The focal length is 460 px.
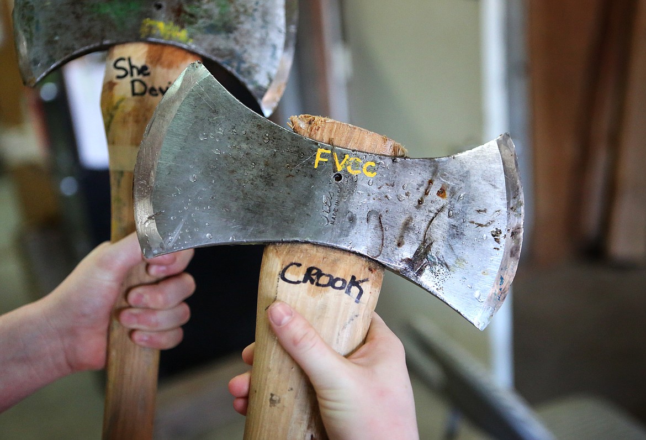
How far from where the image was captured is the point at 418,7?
55.2 inches

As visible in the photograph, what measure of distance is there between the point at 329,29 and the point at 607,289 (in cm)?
248

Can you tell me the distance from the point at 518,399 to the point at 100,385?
1.52 meters

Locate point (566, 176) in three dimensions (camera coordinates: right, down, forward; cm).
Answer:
(163, -29, 304)

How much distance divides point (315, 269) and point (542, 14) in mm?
2824

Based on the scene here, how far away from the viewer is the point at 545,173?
2.94m

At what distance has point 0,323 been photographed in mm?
775

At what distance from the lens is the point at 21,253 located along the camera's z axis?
224 centimetres

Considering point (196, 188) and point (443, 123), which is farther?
point (443, 123)

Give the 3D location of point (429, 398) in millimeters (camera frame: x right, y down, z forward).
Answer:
(445, 748, 1906)

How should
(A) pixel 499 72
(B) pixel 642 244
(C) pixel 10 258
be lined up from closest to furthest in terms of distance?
(A) pixel 499 72 → (C) pixel 10 258 → (B) pixel 642 244

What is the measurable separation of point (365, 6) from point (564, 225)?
2438 mm

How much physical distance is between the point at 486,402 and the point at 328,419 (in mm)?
1107

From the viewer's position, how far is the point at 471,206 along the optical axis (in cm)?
53

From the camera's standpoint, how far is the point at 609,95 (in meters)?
2.98

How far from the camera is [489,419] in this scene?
1429 millimetres

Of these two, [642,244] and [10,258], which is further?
[642,244]

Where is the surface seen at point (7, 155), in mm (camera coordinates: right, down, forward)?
(-1765, -363, 2545)

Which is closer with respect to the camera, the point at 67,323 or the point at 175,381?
the point at 67,323

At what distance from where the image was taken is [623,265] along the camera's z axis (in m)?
3.13

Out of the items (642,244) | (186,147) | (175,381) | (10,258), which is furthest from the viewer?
(642,244)

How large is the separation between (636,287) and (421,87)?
2.33m

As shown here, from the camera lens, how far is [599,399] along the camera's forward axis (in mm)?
1510
